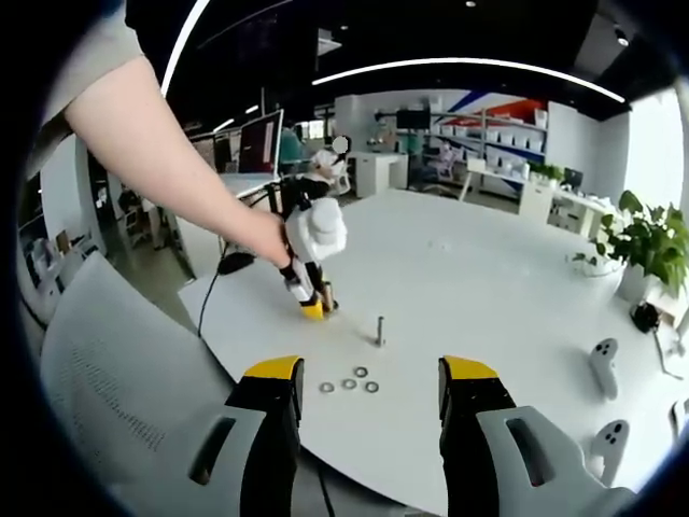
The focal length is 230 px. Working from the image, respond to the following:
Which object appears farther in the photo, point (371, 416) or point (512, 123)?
point (512, 123)

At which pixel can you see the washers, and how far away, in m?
(349, 382), 0.280 m

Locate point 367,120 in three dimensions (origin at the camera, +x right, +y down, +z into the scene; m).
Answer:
(0.132, -3.806, 5.408)

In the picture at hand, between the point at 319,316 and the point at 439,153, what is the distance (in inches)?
205.37

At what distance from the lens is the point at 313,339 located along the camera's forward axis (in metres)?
0.349

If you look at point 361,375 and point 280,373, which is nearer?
point 280,373

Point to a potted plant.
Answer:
[646, 242]

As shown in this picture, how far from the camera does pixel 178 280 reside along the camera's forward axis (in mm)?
1782

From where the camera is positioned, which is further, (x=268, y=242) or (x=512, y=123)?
(x=512, y=123)

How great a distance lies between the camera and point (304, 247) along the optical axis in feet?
0.903

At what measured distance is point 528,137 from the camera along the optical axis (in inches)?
136.50

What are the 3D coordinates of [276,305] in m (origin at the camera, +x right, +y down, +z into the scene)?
(-0.170, 0.090, 0.420)

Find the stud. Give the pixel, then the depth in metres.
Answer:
(379, 330), 0.320 metres

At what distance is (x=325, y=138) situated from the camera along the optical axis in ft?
17.220

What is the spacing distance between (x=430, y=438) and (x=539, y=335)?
11.22 inches

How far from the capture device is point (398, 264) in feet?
1.801

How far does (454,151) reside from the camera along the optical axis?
468.1 cm

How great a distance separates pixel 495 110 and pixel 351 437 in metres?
5.936

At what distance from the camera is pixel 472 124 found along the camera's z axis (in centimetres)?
420.7

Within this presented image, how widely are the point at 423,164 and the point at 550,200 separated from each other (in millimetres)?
2802

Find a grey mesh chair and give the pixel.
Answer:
[109,366]
